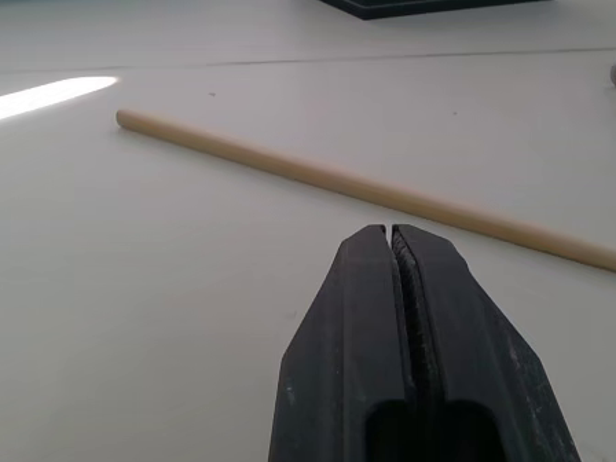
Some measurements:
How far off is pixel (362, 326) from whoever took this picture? Around 6.8cm
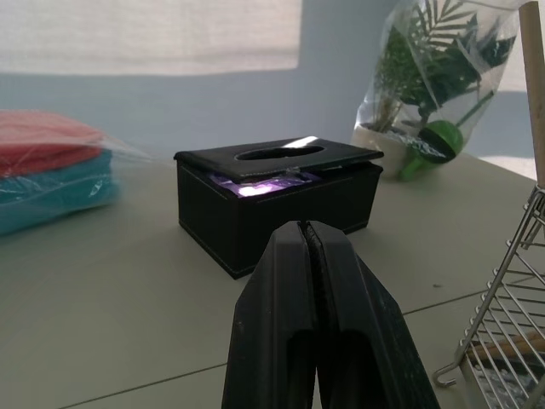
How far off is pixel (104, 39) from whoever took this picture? Around 54.7cm
